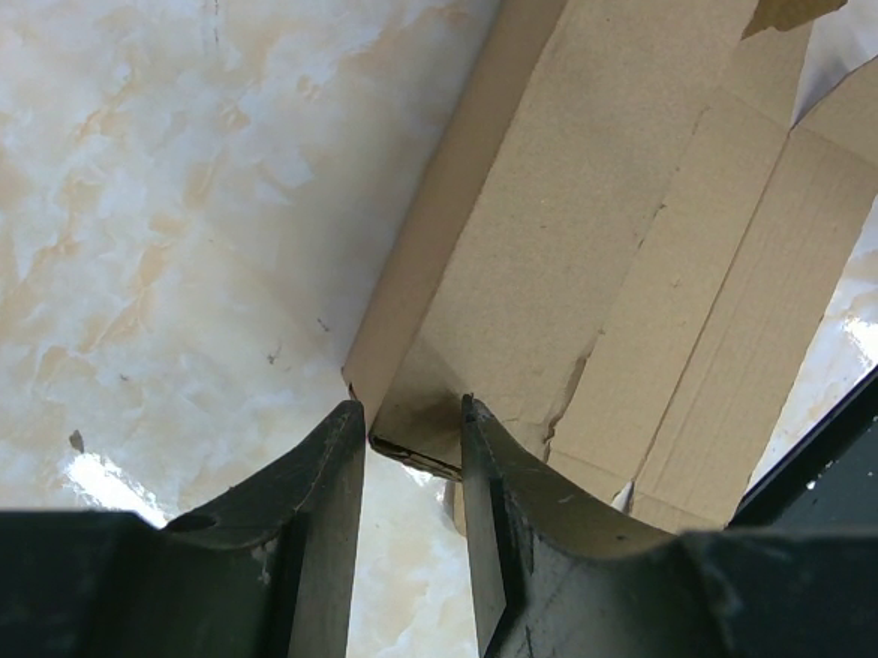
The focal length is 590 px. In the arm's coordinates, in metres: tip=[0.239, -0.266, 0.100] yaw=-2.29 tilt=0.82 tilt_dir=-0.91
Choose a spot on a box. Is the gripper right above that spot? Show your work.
Box: pixel (589, 98)
Where the gripper would land: (409, 414)
Gap right in the image ≈ 0.045 m
Gap up in the image ≈ 0.079 m
Image right, in the arm's axes = (cos(yaw), sin(yaw)) = (cos(-2.29), sin(-2.29)) = (-0.659, -0.752)
Image up, in the arm's axes = (-sin(yaw), cos(yaw)) = (0.752, -0.659)
Move = gap right * image right + gap up * image up = 0.045 * (-0.659, -0.752) + 0.079 * (0.752, -0.659) = (0.030, -0.086) m
Target = tip + move = (0.239, -0.266) + (0.030, -0.086) = (0.269, -0.352) m
Distance to move = sqrt(0.030^2 + (-0.086)^2) = 0.091 m
Lined up (within 0.02 m)? 0.091 >= 0.02, so no
